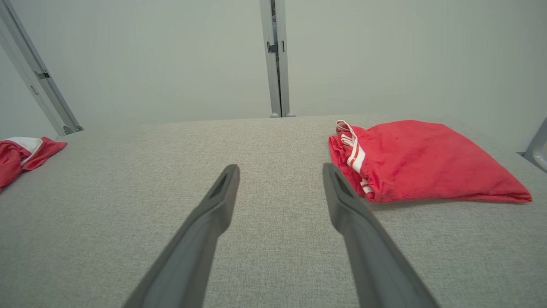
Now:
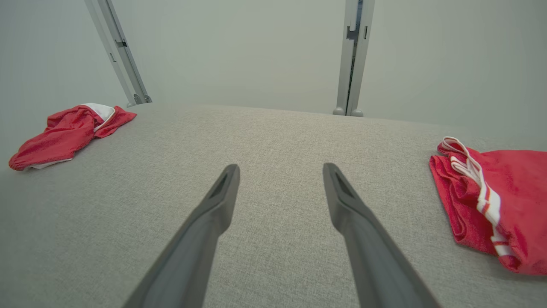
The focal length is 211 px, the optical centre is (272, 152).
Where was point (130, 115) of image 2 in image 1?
[59, 144]
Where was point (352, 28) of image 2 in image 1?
[271, 43]
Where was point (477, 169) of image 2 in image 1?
[355, 139]
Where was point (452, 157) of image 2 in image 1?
[342, 135]
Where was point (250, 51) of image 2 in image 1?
[183, 70]
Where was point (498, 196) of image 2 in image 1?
[364, 153]
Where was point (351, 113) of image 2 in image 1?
[285, 117]
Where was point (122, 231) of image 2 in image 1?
[61, 245]
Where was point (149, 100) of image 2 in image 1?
[81, 129]
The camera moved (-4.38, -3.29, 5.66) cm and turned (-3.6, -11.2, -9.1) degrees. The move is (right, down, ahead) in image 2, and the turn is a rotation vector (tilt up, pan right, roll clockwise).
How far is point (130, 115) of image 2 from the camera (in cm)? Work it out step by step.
Same point in image 1: (59, 144)
Lens distortion: too large to triangulate
Depth by eye ≈ 50.0 cm
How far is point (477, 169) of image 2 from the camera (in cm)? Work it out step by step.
Same point in image 1: (355, 139)
Lens distortion: too large to triangulate
Depth by eye ≈ 23.0 cm
